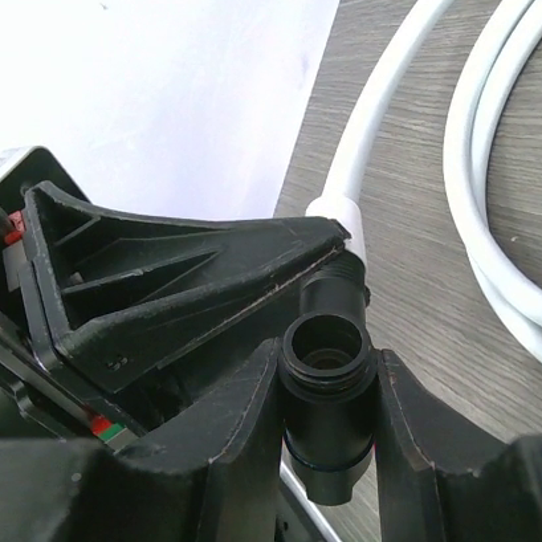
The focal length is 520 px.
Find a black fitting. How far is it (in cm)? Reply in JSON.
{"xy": [329, 367], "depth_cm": 13.0}
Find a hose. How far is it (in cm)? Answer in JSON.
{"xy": [541, 321], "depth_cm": 22.3}
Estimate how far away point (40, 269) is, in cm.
14.6
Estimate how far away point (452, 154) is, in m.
0.277
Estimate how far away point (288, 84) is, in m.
0.520
